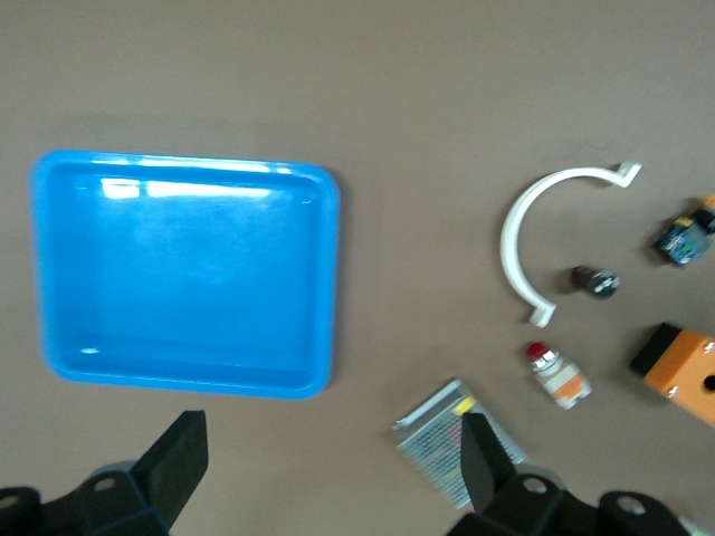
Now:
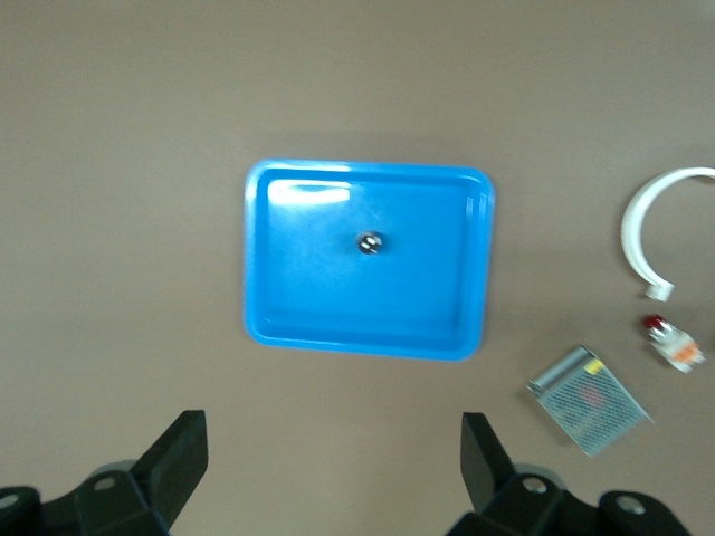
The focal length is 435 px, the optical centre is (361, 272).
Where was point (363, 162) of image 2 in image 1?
[179, 156]
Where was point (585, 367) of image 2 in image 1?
[456, 404]
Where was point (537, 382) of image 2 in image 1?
[405, 422]
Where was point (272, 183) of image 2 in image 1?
[67, 179]
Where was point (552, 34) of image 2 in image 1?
out of view
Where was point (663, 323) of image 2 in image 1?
[544, 351]
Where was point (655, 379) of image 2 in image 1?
[540, 414]
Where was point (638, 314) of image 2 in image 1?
[521, 340]
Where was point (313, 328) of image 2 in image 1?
[132, 360]
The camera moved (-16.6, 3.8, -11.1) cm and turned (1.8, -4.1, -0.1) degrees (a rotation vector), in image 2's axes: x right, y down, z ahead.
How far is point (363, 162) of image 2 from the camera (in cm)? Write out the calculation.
Same point in image 1: (179, 156)
Lens distortion: small
With the camera's turn undone = (179, 156) rotated by (-1.8, 4.1, 0.1) degrees = (216, 173)
Shift in x = 216 − 363 = -147 px
Pixels from centre = 216 − 361 = -145 px
Depth = (focal length × move right − pixels from centre × move ahead) / shift = (435 × (-16.6) − (-145) × (-11.1)) / (-147) = (-7221 − 1609.5) / (-147) = -8830.5 / (-147) = 60.1 cm
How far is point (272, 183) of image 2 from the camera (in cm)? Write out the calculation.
Same point in image 1: (67, 179)
Lens distortion: small
With the camera's turn undone = (67, 179) rotated by (-1.8, 4.1, 0.1) degrees = (112, 196)
Shift in x = 112 − 272 = -160 px
Pixels from centre = 112 − 361 = -249 px
Depth = (focal length × move right − pixels from centre × move ahead) / shift = (435 × (-16.6) − (-249) × (-11.1)) / (-160) = (-7221 − 2763.9) / (-160) = -9984.9 / (-160) = 62.4 cm
